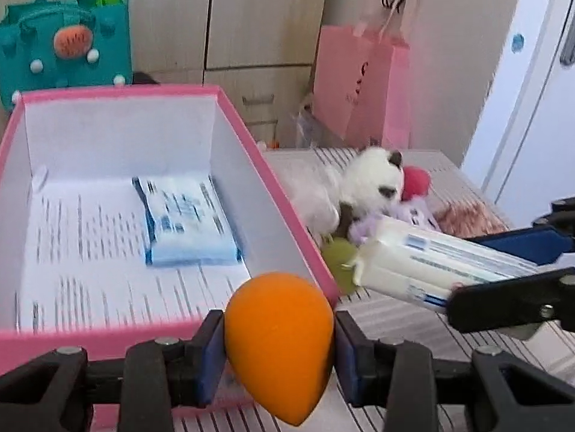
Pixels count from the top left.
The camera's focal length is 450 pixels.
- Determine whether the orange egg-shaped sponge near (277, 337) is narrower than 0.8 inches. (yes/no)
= no
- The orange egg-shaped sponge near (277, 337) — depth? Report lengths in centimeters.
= 13.1
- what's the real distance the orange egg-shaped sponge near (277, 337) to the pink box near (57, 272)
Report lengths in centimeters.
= 29.1
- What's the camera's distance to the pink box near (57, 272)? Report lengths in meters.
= 0.353
